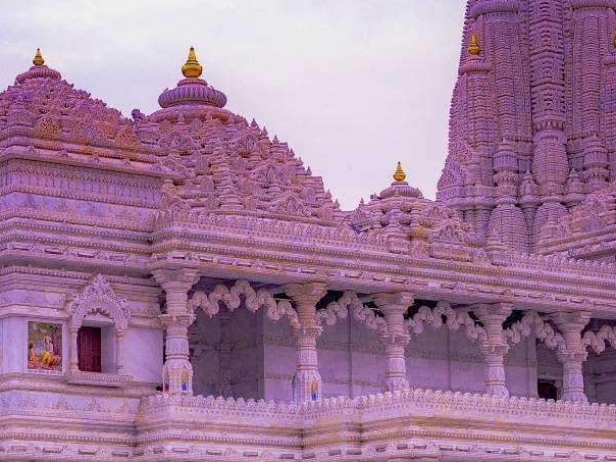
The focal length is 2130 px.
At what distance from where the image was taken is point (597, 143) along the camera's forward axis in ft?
220

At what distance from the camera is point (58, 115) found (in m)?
46.9

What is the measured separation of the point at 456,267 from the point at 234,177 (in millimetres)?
5771

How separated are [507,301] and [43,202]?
12.6 meters

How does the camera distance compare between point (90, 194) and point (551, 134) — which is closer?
point (90, 194)

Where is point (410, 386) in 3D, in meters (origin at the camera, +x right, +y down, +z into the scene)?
(2.50, 3.79, 52.43)

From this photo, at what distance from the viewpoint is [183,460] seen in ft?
150

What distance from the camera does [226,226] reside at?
47.9m

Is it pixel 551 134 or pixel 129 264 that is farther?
pixel 551 134

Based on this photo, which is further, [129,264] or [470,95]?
[470,95]

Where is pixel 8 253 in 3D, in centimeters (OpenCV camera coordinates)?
(-639, 48, 4526)

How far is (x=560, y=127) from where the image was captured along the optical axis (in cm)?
6807

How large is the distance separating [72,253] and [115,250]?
114 cm

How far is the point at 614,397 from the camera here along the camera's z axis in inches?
2322

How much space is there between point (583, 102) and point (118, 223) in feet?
82.6

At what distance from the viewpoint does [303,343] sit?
49.2 metres

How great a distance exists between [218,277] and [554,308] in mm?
9595

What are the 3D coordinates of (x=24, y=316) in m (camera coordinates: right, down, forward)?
(-6.08, 1.84, 45.56)

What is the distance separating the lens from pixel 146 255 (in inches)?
1868

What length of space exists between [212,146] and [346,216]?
383cm

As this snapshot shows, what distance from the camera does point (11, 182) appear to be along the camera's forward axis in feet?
151
